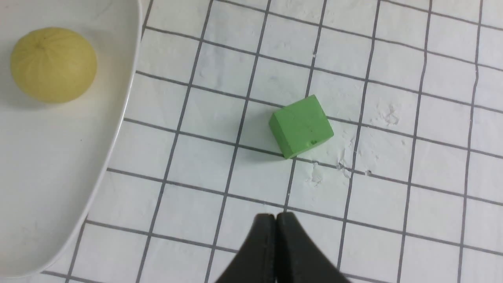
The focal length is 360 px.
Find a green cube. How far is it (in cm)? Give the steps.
Position in the image: (299, 124)
Endpoints: (290, 104), (310, 148)
Size in the image = sqrt((310 - 290)**2 + (148 - 104)**2) = 48 px
True size ~ 3.5 cm
Distance = focal length * true size / size in the image = 360 * 3.5 / 48 = 26.2 cm
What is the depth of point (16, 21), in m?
0.283
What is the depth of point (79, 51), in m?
0.253
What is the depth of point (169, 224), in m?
0.269
